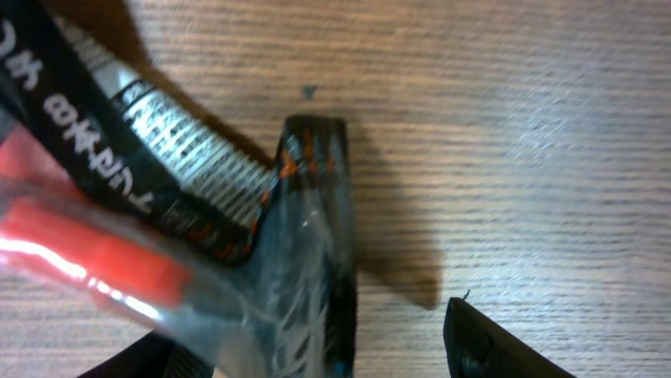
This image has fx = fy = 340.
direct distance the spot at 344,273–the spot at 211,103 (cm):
4.8
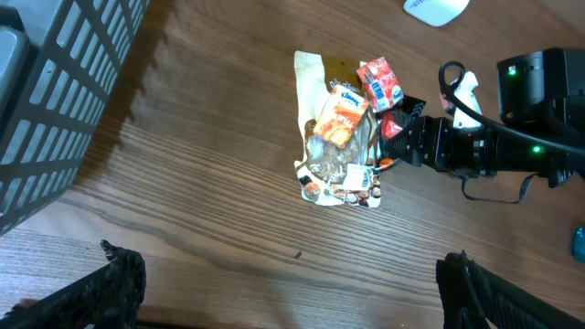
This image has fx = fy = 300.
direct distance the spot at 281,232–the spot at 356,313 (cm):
19.1
